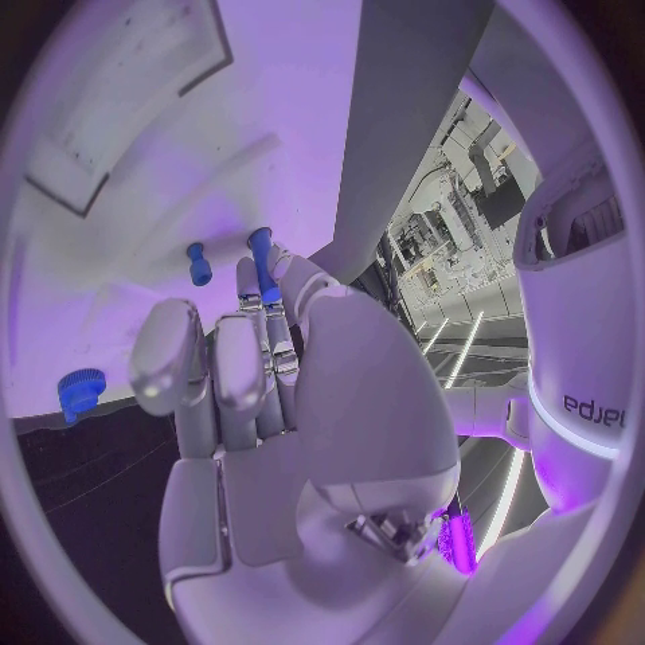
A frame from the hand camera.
**Question:** Which of the point at 309,131 and the blue peg at 262,264 is at the front, depth-wise?
**Answer:** The point at 309,131.

**Question:** Which of the point at 340,227 and the point at 211,211 is at the front, depth-wise?
**Answer:** The point at 211,211.

**Question:** Which of the point at 253,141 and the point at 344,251 is at the front, depth-wise?
**Answer:** The point at 253,141.

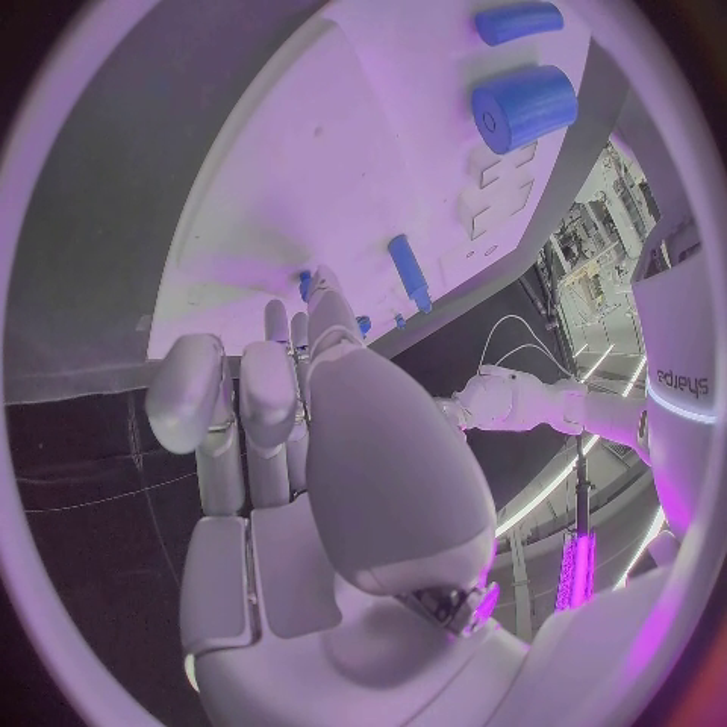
**Question:** Which of the point at 494,447 and the taller peg at 409,271 is at the front, depth-wise?
**Answer:** The taller peg at 409,271.

**Question:** Which of the point at 290,205 and the point at 238,299 is at the front, depth-wise?
**Answer:** The point at 290,205.

**Question:** Which of the point at 496,273 and the point at 496,491 is at the front, depth-wise?
**Answer:** The point at 496,273.

